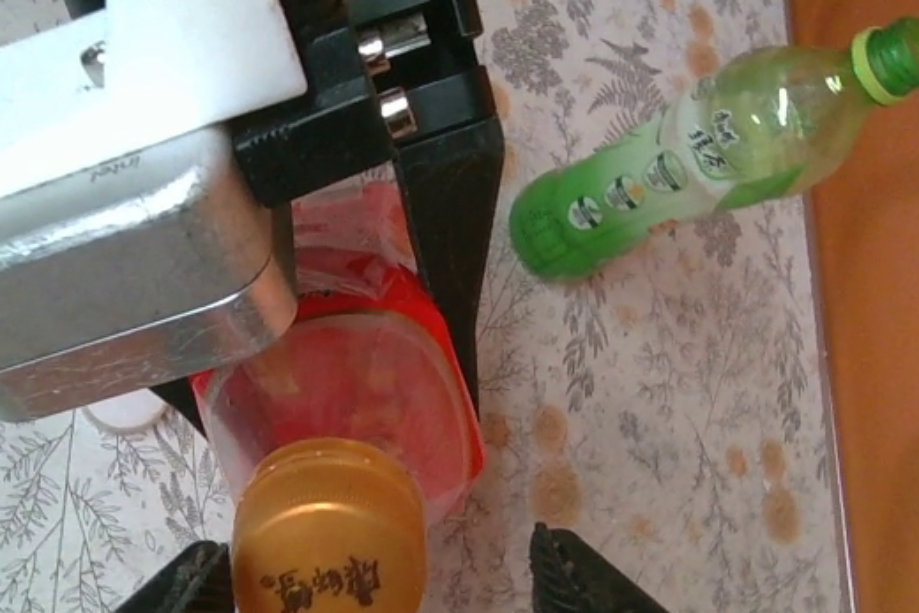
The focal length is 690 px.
### A speaker who always confuses left and right asks for 'the left one' of the green bottle at (684,161) and the orange cap at (326,550) in this picture. Which do they actually want, the green bottle at (684,161) or the orange cap at (326,550)?
A: the orange cap
B: the green bottle
B

### Starting a slow downward pan at the top of the picture, which would a viewer see before the other: the green bottle at (684,161) or the red bottle at (349,382)?
A: the red bottle
B: the green bottle
B

### To have a horizontal scan of the image reach the red bottle at (349,382) before the green bottle at (684,161), should it begin at the left or right edge?
A: right
B: left
B

### If you convert top-origin pixel y to y-up coordinates using y' = height - y, which has the larger y', the orange cap at (326,550) or the green bottle at (684,161)?
A: the orange cap
B: the green bottle
B

### Which would a lidar pulse from the camera bounce back from sooner: the red bottle at (349,382) or the green bottle at (684,161)?
A: the red bottle
B: the green bottle
A

### If depth is the z coordinate along the optical axis, pointing away from the lens, is the depth of the green bottle at (684,161) higher than that of the red bottle at (349,382)?
A: no
B: yes
B

